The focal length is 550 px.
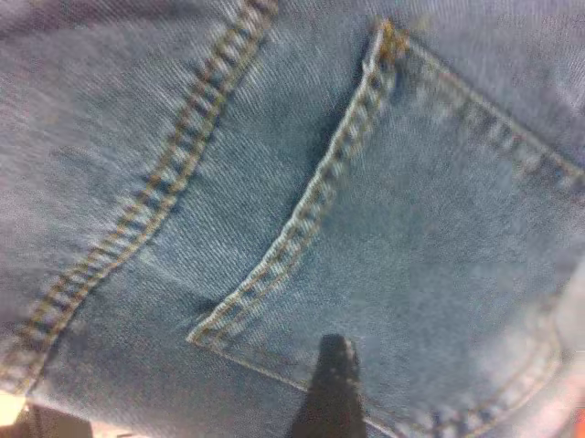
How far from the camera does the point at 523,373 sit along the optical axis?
21.5cm

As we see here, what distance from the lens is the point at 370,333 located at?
0.20 metres

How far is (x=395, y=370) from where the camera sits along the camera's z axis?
0.20 m

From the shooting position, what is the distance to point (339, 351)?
0.12 metres

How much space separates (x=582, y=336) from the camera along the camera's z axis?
0.681 ft

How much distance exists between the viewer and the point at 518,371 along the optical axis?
21.5 cm
